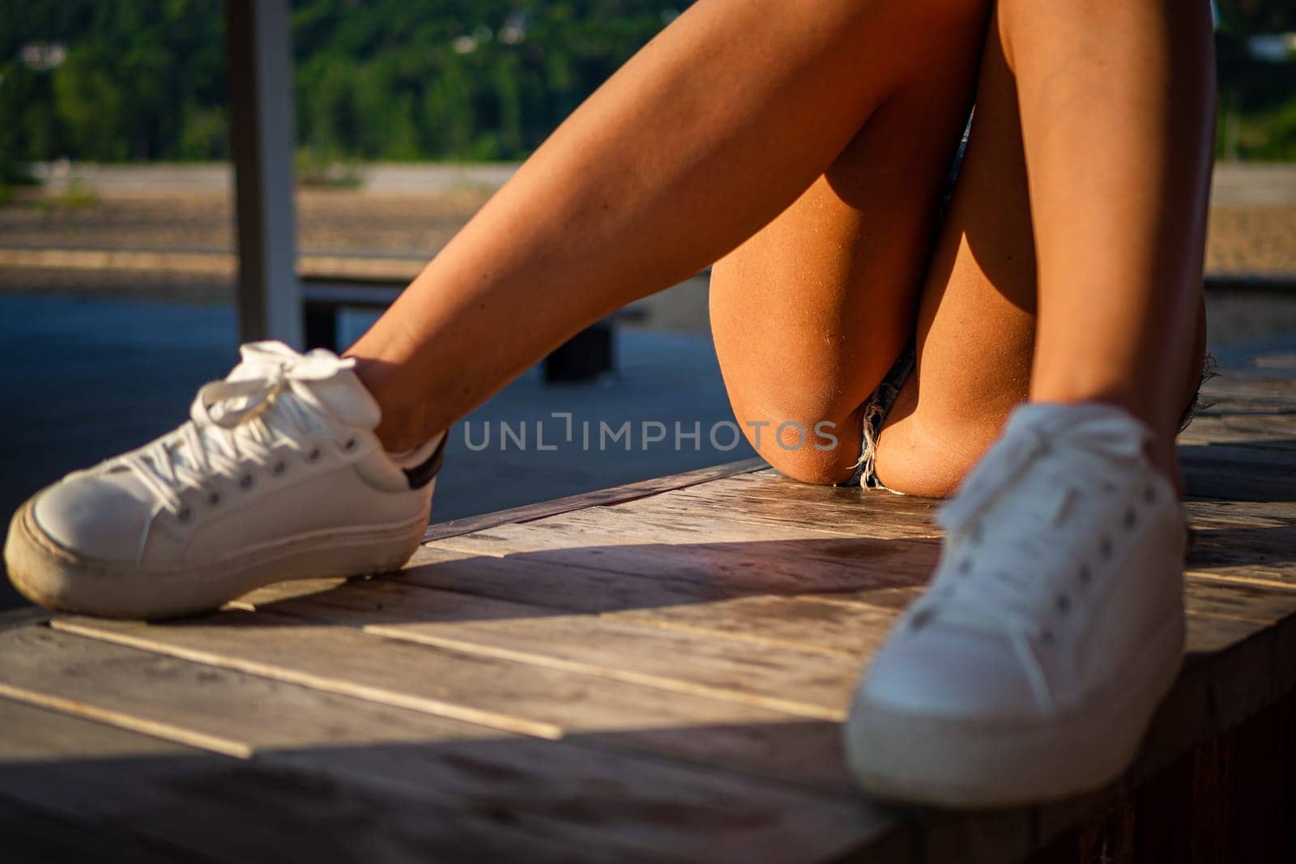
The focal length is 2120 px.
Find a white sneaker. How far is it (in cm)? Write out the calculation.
Pixel: (1032, 624)
Edges: (939, 803), (1137, 423)
Span in the image = sqrt((1137 - 939)^2 + (803 - 423)^2) = 428 px
Real span: about 19.5 cm
Depth = focal length * real span / span in the image = 2120 * 19.5 / 428 = 96.6 cm
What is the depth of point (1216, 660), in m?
1.109
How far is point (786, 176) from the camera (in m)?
1.244
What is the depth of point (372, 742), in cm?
100.5
